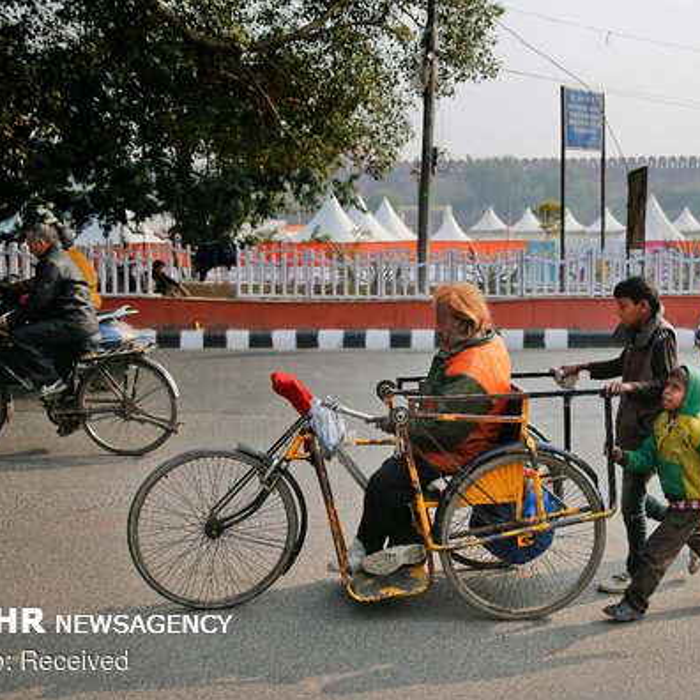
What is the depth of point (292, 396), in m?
3.50
